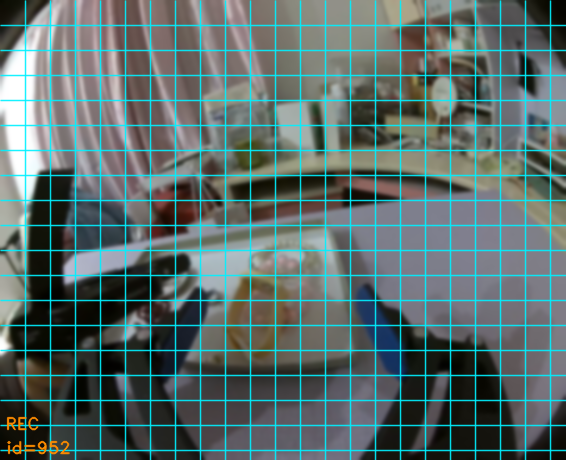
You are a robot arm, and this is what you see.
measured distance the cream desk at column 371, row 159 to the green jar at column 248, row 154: 38cm
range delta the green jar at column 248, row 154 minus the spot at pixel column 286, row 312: 46cm
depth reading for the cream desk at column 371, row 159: 59cm
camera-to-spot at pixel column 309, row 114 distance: 62cm
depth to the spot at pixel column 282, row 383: 14cm
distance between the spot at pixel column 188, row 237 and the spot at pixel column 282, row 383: 31cm
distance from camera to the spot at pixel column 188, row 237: 38cm
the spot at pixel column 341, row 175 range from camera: 65cm
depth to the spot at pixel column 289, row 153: 70cm
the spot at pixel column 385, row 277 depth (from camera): 22cm
